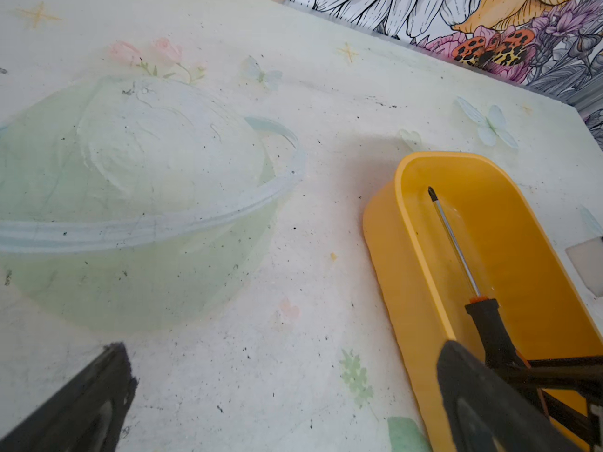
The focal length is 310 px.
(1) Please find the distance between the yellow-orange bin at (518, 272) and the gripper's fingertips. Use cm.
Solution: 30.3 centimeters
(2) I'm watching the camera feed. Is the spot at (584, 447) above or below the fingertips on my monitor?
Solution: below
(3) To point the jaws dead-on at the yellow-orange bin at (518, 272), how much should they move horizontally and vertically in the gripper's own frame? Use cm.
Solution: 22.1 centimeters right and 11.7 centimeters down
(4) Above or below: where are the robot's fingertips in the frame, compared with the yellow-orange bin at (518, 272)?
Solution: below
